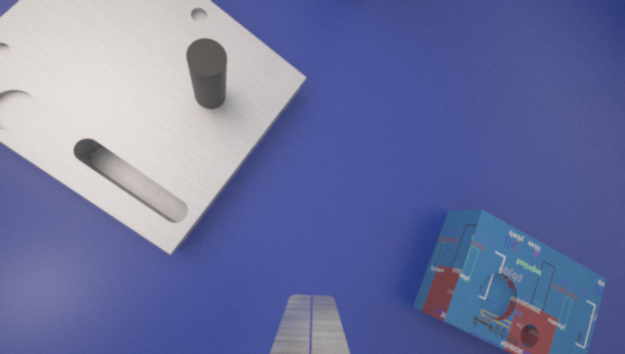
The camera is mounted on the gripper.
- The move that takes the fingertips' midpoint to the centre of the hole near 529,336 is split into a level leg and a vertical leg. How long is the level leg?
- 0.170 m
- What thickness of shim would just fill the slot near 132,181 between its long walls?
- 0.013 m
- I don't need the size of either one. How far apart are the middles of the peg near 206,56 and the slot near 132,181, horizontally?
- 0.063 m
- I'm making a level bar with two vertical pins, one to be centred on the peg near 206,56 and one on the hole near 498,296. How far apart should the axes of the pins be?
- 0.214 m
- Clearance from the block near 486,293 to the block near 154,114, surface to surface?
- 0.140 m
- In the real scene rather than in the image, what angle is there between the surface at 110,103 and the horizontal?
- 0°
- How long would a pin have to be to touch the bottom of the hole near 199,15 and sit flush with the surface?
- 0.004 m
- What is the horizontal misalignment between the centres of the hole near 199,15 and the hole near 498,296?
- 0.249 m
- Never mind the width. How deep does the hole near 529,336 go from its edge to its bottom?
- 0.011 m
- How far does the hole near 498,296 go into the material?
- 0.005 m
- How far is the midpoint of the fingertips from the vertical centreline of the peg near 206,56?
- 0.103 m
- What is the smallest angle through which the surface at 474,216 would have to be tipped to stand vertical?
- 0°
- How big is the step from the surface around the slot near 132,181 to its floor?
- 0.025 m
